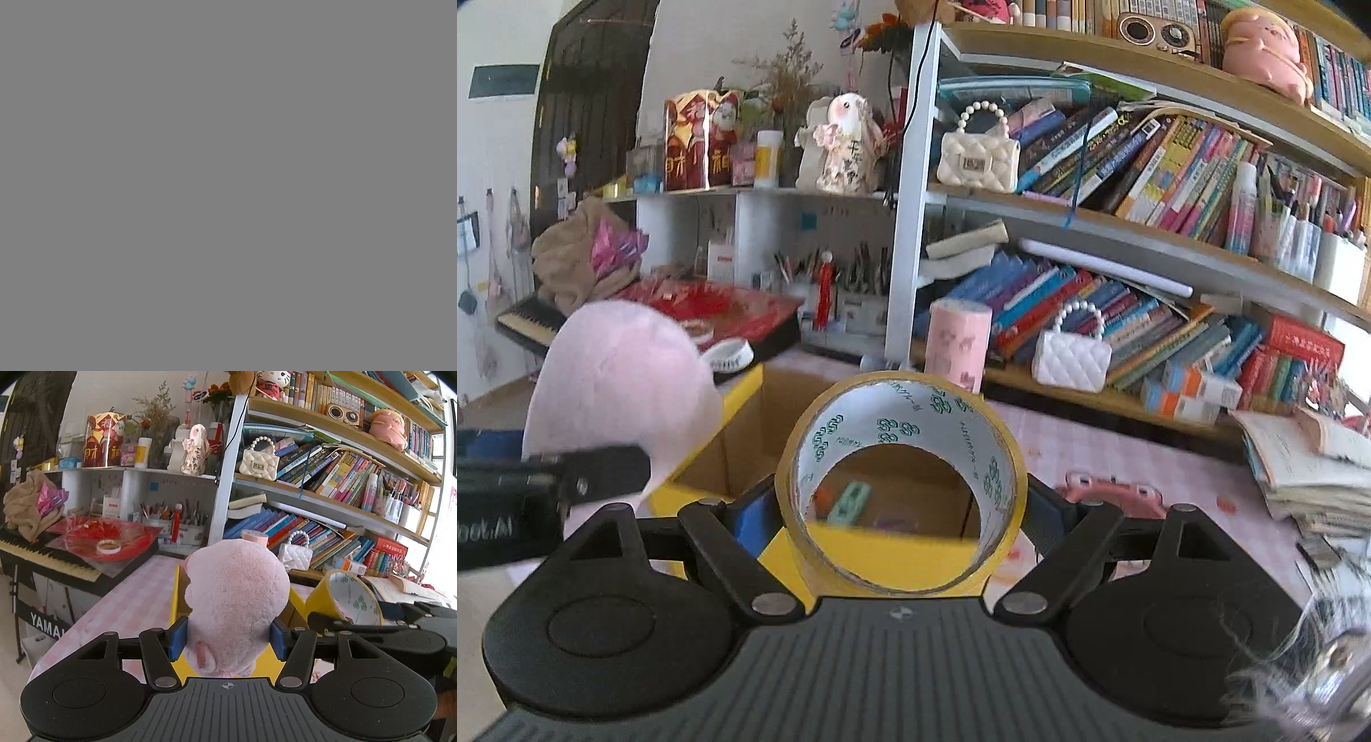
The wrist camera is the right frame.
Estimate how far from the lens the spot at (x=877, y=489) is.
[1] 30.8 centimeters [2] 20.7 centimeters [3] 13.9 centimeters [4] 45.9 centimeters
4
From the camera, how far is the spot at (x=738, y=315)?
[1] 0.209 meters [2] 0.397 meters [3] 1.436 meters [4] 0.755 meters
4
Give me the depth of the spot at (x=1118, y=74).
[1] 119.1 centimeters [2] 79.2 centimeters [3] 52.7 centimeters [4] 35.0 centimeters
3
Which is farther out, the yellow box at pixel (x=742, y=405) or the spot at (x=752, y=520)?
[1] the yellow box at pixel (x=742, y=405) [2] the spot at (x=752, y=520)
1
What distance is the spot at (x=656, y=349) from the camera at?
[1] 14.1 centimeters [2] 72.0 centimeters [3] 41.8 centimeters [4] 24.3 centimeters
1
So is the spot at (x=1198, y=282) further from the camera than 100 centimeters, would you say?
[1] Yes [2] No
2
